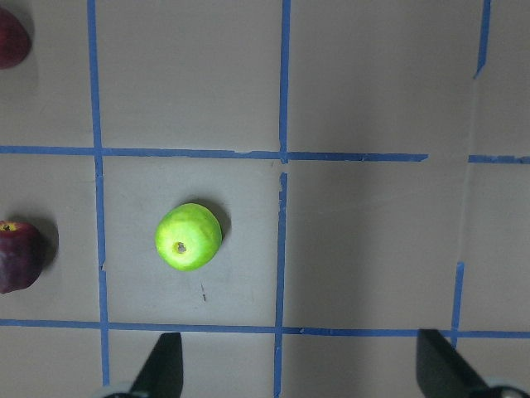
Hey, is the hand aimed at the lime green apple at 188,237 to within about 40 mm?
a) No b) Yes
a

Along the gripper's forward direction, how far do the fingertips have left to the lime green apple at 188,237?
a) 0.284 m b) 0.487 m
a

